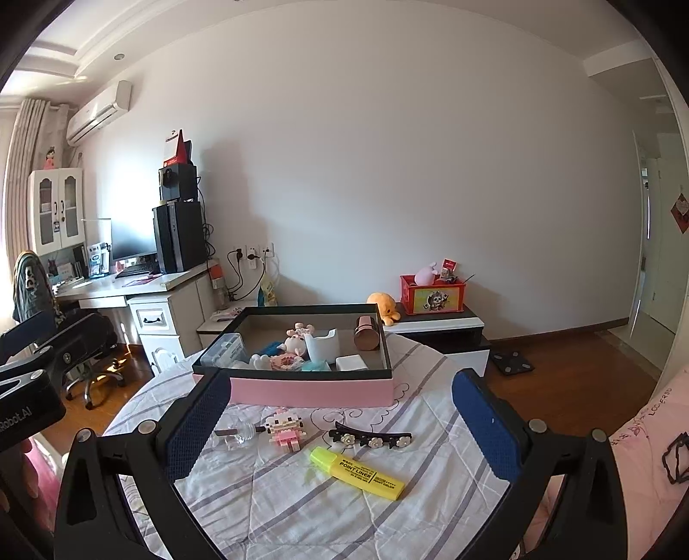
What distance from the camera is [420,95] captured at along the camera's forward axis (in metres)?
1.184

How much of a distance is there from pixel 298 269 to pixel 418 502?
1.407m

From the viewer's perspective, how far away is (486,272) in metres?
1.486

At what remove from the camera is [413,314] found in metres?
1.359

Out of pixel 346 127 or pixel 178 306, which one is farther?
pixel 346 127

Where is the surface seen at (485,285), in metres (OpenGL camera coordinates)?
(0.930, 0.060, -1.512)

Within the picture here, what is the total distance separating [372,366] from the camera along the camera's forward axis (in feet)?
1.332

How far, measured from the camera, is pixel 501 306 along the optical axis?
61.08 inches

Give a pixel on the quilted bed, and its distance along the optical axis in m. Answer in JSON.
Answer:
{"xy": [302, 517], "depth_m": 0.175}

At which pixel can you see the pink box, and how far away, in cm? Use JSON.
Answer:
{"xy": [312, 391], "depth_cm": 32.2}

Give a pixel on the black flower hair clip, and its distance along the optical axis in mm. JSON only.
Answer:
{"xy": [371, 436], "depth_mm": 262}

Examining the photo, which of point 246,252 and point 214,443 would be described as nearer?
point 214,443

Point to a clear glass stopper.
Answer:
(235, 433)

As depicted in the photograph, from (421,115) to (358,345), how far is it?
1.430 meters

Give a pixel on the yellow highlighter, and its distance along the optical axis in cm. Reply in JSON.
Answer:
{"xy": [358, 473], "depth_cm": 21.5}

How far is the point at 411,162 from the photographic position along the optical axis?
1.316 meters

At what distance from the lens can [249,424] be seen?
0.293 meters

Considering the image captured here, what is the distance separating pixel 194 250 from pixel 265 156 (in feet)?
2.174

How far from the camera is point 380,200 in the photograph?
1.387 m

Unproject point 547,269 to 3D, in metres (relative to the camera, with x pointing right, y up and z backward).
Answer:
(1.476, 0.180, -1.459)

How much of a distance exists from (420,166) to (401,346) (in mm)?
1227
